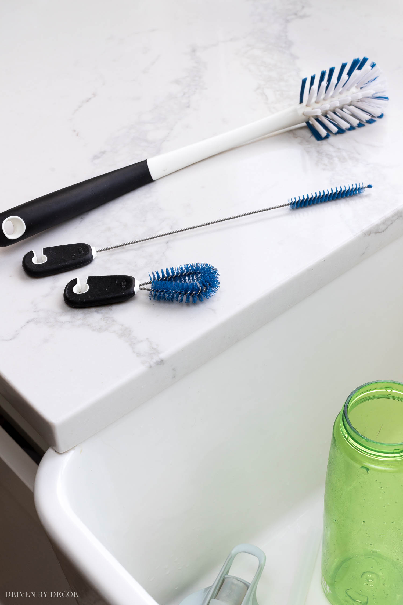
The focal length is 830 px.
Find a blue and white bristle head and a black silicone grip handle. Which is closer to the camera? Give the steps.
Blue and white bristle head: pixel (344, 98), depth ~ 63.7 cm
Black silicone grip handle: pixel (100, 291), depth ~ 50.3 cm
Depths: 50.3 < 63.7
Closer: black silicone grip handle
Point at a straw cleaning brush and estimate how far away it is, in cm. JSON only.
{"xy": [87, 253], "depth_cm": 52.9}
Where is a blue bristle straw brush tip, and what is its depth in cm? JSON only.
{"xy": [327, 195], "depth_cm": 56.7}
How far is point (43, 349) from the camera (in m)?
0.487
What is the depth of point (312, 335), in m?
0.569
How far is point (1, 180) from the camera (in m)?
0.602
